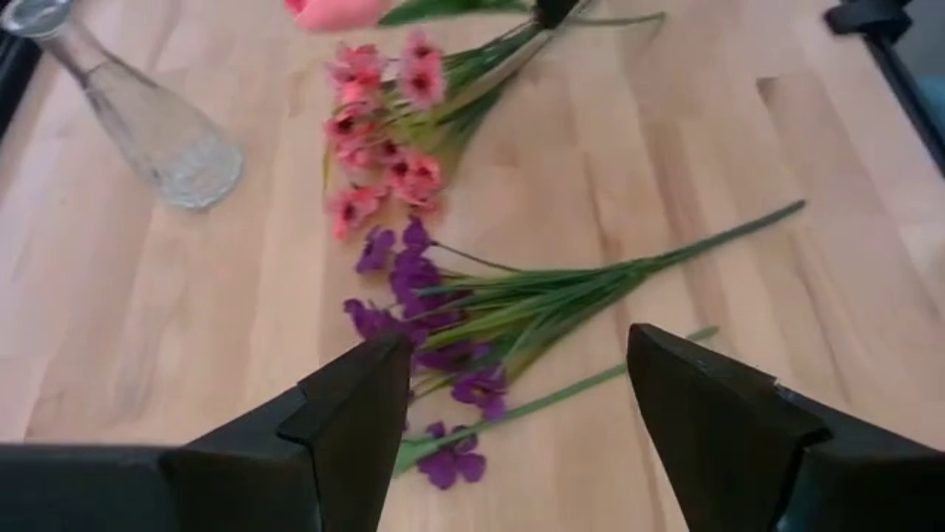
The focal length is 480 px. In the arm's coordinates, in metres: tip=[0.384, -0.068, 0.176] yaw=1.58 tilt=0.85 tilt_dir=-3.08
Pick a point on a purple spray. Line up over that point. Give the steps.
Purple spray: pixel (445, 316)
Where the gripper would land: (517, 459)
Error right in the image ≈ -0.038 m
Error up in the image ≈ 0.075 m
Image right, in the arm's axes = (cos(yaw), sin(yaw)) = (cos(1.58), sin(1.58)) = (-0.009, 1.000)
Image up, in the arm's axes = (-sin(yaw), cos(yaw)) = (-1.000, -0.009)
Move = error right · image right + error up · image up = -0.038 · (-0.009, 1.000) + 0.075 · (-1.000, -0.009) = (-0.075, -0.039) m
Goal = tip + move = (0.384, -0.068) + (-0.075, -0.039) = (0.309, -0.107) m
Length of the move = √((-0.075)² + (-0.039)²) = 0.085 m
Lined up before moving (within 0.02 m)? 0.085 ≥ 0.02, so no
